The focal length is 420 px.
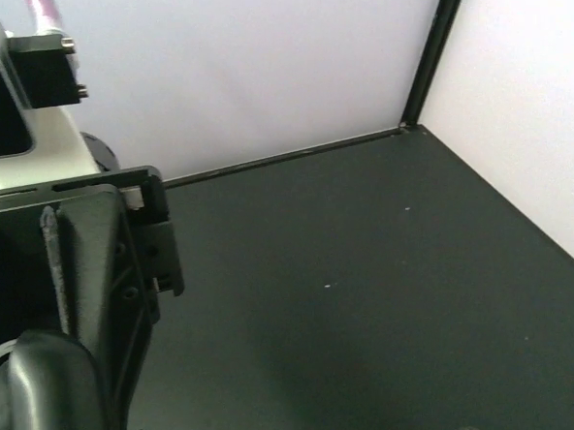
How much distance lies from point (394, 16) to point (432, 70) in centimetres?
15.7

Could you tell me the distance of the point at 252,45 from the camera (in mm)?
667

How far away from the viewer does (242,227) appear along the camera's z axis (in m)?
0.66

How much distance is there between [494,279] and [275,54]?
0.50 meters

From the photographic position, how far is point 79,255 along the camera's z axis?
0.466ft

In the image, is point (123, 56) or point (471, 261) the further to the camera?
point (471, 261)

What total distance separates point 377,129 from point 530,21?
0.35 meters

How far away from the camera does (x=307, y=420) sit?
464 millimetres

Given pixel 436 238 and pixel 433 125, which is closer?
pixel 436 238

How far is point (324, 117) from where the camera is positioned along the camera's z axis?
32.94 inches

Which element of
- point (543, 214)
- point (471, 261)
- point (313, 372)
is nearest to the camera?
point (313, 372)

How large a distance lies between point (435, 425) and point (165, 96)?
0.59 m

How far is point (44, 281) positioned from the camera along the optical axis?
160 millimetres

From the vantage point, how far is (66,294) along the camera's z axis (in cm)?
13.5

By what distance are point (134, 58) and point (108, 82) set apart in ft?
0.17

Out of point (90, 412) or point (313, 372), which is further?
point (313, 372)

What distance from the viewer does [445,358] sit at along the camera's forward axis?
530mm

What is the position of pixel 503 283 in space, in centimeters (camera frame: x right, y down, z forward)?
(32.7, 10.3, 62.4)

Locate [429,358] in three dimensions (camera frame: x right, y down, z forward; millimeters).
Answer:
(181, 183, 528)

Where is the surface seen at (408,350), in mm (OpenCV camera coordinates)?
(157, 174, 535)

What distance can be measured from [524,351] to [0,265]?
60.1 cm

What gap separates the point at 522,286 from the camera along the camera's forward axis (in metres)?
0.62

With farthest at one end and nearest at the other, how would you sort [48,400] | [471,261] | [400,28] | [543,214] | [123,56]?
[400,28] → [543,214] → [471,261] → [123,56] → [48,400]
